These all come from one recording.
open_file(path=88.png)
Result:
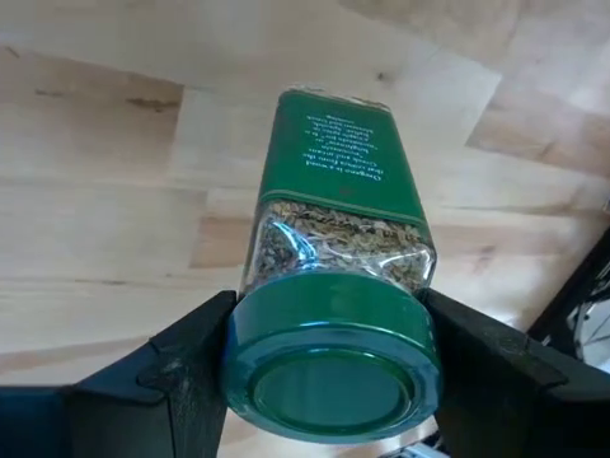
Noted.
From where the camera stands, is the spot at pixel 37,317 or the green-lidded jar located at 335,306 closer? That's the green-lidded jar located at 335,306.
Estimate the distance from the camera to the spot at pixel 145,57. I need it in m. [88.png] It's 0.139 m away.
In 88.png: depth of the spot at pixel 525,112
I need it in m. Close to 0.272 m.
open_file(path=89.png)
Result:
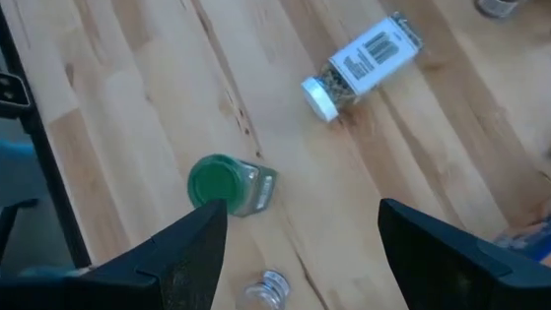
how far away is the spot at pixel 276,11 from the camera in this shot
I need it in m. I'd say 0.341 m.
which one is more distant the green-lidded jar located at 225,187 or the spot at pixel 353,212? The spot at pixel 353,212 is farther.
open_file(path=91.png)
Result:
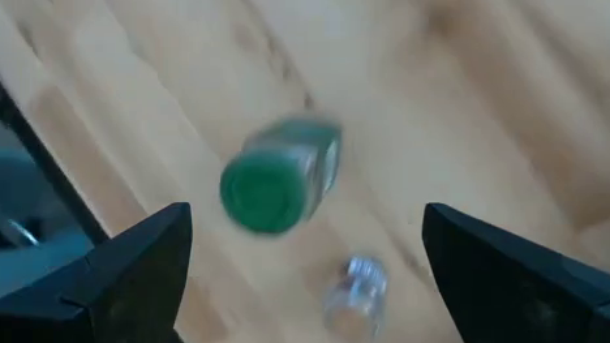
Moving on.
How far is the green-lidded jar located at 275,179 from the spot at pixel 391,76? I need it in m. My estimate is 0.124 m.
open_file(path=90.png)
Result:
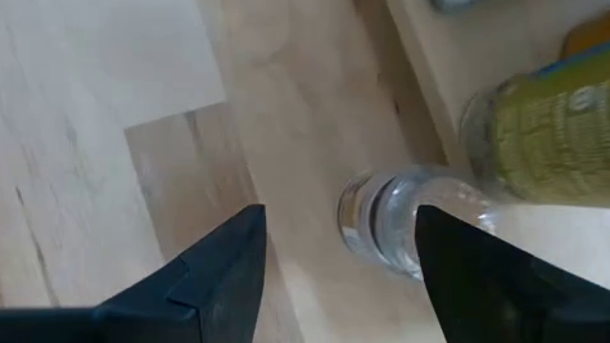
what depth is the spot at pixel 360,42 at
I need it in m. The depth is 0.189 m.
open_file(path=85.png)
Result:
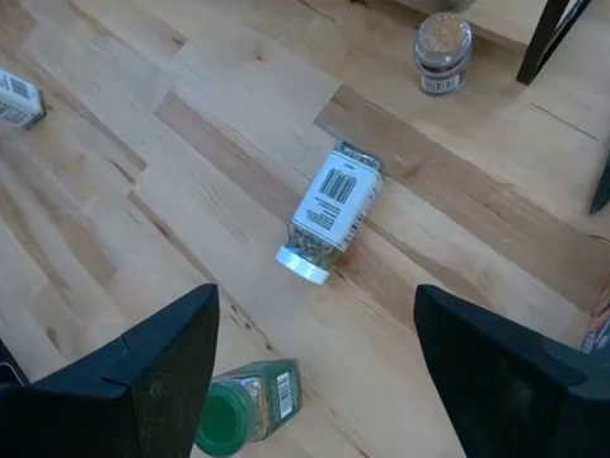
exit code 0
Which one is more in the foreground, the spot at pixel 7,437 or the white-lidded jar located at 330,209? The spot at pixel 7,437, it seems.
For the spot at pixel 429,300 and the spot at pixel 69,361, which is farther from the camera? the spot at pixel 69,361
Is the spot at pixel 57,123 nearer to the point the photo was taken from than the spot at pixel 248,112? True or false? False
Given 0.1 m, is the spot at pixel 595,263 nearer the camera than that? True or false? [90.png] False
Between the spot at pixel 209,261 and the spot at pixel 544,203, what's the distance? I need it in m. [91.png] I'd say 0.249 m.
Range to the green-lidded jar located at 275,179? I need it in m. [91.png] About 0.201 m from the camera.
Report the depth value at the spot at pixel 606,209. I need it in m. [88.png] 0.436 m from the camera.
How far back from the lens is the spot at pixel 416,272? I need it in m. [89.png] 0.083 m.
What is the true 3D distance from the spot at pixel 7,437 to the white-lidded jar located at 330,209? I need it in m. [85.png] The distance is about 0.285 m.
